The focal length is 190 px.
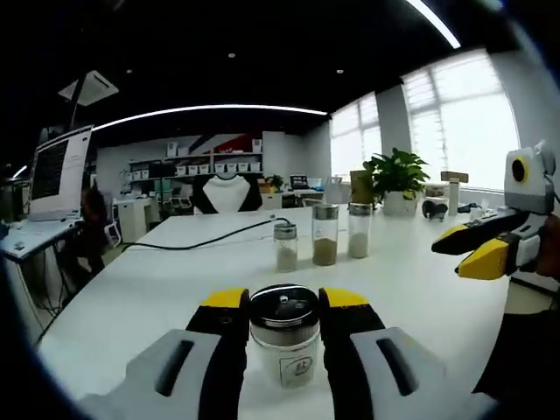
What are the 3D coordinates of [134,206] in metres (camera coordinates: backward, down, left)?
(-2.251, -0.037, 2.461)

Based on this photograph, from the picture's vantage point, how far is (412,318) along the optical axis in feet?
0.537

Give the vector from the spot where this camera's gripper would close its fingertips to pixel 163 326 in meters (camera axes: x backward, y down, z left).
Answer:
(-0.033, 0.099, 0.152)

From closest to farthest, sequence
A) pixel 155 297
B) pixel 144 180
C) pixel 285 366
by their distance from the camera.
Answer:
pixel 285 366, pixel 155 297, pixel 144 180

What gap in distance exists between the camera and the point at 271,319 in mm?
87

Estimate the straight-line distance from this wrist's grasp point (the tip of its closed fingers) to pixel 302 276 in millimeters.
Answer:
214

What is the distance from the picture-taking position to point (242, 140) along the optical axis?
192.78 inches

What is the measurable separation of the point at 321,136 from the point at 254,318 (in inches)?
194.69

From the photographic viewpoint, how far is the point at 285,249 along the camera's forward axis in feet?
1.090

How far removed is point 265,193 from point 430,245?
265.2 cm

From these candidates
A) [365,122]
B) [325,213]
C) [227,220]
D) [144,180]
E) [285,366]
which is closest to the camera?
[285,366]

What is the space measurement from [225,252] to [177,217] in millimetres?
685

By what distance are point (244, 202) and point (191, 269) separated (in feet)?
2.827

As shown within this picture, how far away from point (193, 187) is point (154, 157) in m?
4.621

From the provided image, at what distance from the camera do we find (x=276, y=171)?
5170 millimetres

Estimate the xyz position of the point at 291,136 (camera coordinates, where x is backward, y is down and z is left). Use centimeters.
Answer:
(-528.8, -219.0, -19.3)

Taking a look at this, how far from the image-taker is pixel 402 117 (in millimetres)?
2088

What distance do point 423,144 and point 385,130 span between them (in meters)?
0.762

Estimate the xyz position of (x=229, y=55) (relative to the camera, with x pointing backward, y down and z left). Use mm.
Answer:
(-1596, -1869, 682)

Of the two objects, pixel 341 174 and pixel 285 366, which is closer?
pixel 285 366

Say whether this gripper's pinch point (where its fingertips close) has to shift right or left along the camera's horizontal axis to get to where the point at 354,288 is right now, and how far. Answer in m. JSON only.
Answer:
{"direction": "right", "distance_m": 0.116}

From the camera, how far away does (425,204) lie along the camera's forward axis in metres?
0.747

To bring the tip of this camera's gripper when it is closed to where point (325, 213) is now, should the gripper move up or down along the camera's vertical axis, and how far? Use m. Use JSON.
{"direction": "up", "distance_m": 0.040}

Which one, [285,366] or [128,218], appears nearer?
[285,366]

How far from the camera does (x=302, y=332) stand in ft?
0.287

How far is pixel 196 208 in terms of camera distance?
3.445 feet
